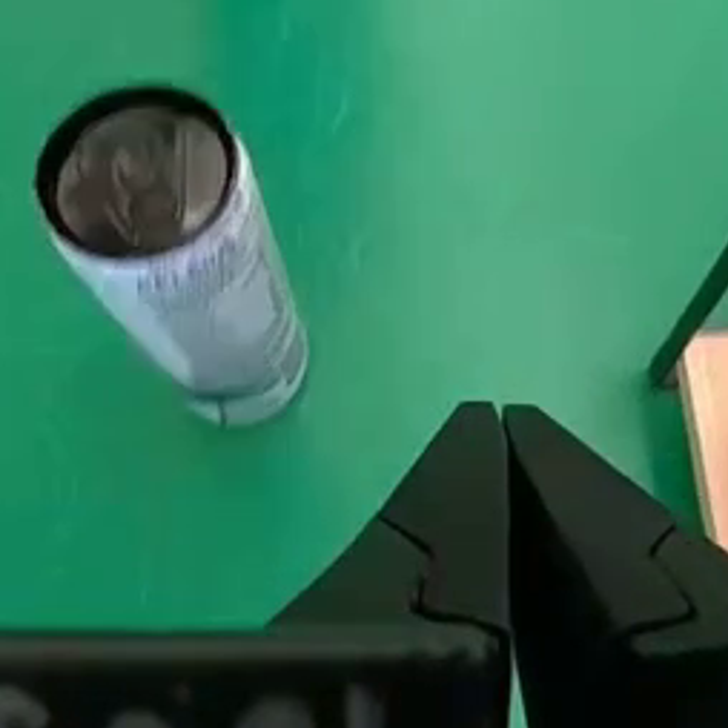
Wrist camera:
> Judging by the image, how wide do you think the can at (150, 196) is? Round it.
2 inches
